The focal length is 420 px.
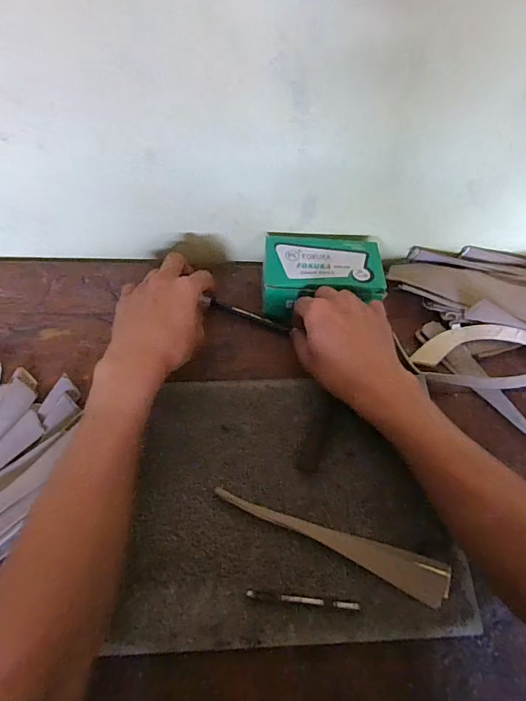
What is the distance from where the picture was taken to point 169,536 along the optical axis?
32.9cm

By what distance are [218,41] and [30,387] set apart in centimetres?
32.0

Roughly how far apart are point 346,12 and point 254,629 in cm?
43.2

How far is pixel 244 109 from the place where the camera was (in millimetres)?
338

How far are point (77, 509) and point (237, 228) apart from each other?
1.023 ft

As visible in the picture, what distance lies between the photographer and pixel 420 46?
0.981 ft

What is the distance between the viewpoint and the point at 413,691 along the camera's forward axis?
31.3 cm

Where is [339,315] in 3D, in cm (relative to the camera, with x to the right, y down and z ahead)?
(6.4, -2.9, 35.0)

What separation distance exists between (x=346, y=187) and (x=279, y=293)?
11.8cm

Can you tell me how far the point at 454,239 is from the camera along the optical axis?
48.1 centimetres

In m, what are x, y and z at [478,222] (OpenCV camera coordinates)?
(0.233, -0.137, 0.461)

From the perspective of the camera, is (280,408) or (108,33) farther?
(280,408)

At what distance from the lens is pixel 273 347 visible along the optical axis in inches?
17.27

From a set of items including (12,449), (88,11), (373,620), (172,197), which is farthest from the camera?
(172,197)

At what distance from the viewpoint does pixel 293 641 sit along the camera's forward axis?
30.4cm

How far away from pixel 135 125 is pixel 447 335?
0.354m

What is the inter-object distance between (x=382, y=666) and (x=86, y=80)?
50.1 cm

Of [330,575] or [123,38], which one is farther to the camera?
[330,575]

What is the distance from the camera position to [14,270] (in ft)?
1.532

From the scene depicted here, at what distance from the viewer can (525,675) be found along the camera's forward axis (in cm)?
31.5

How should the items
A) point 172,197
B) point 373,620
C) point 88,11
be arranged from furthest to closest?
1. point 172,197
2. point 373,620
3. point 88,11

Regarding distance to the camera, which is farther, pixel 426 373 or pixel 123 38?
pixel 426 373

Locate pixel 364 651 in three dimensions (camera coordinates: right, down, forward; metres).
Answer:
(0.082, 0.243, 0.324)
